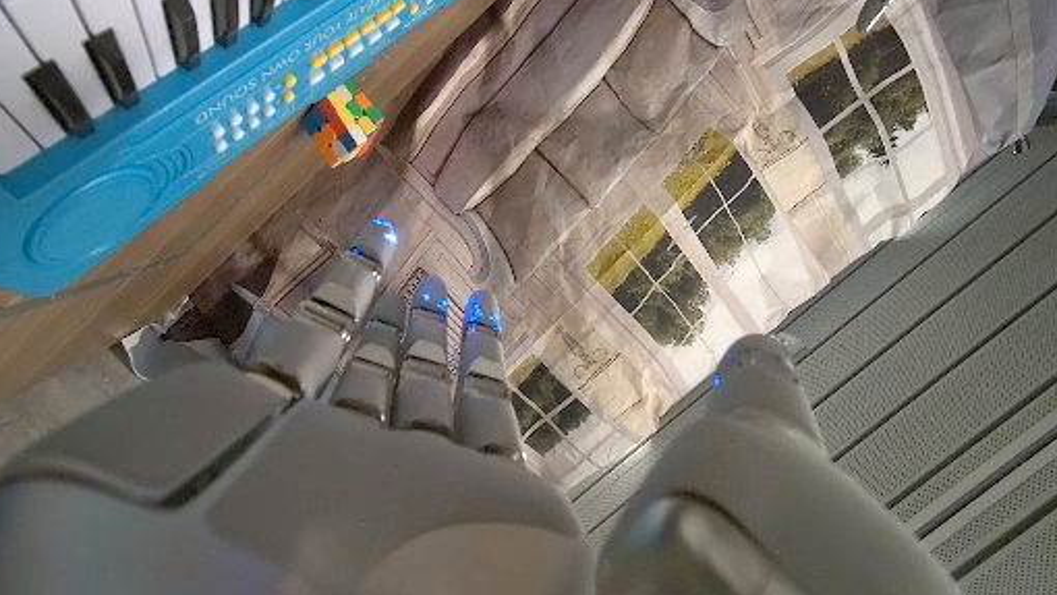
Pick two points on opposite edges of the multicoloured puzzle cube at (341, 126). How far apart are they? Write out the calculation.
Actual size ≈ 7.4 cm
Opposite edges: (315, 144), (372, 106)
Apparent size = sqrt((372 - 315)^2 + (144 - 106)^2) = 69 px
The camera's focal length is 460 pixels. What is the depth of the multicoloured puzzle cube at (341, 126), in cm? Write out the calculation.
Depth = focal length * actual size / apparent size = 460 * 7.4 / 69 = 49.3 cm
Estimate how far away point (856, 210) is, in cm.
96.6
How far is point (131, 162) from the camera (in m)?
0.20
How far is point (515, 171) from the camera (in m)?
0.87
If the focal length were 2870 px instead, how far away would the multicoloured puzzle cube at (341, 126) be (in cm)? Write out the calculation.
Depth = focal length * actual size / apparent size = 2870 * 7.4 / 69 = 307.8 cm
